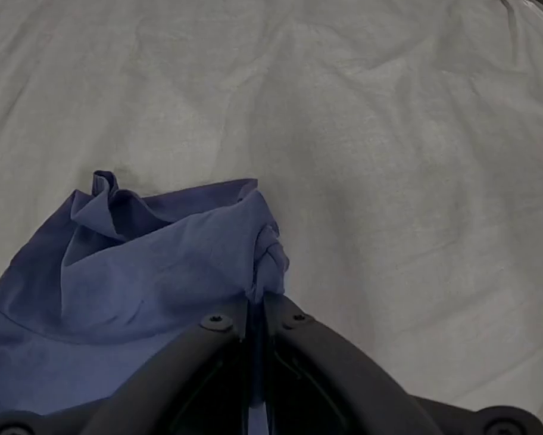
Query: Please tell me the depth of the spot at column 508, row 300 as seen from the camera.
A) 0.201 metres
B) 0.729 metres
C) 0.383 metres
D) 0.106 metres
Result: A) 0.201 metres
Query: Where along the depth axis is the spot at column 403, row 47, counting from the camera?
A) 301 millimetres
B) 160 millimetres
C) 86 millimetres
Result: A) 301 millimetres
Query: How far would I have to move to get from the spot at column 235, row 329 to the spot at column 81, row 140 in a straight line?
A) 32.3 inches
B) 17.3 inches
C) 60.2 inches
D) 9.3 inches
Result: D) 9.3 inches
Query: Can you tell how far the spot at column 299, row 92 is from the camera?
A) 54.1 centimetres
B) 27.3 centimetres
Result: B) 27.3 centimetres
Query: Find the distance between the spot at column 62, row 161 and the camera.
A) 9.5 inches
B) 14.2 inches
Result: A) 9.5 inches
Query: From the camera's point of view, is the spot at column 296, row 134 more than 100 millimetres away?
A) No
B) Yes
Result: B) Yes
